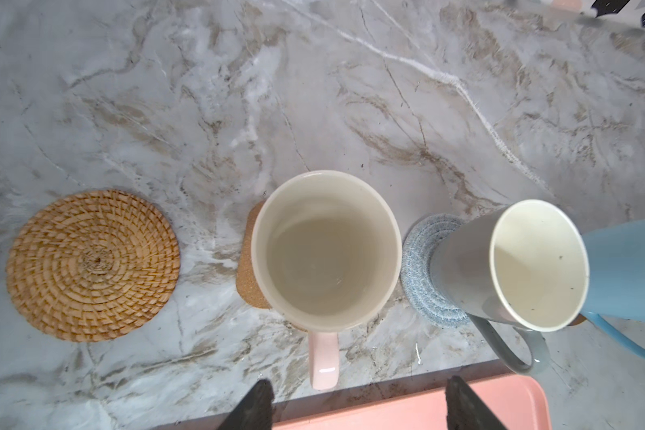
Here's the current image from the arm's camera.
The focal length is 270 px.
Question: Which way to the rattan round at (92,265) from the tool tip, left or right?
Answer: The rattan round at (92,265)? left.

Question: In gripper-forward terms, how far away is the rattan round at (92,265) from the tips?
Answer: 11.7 centimeters more.

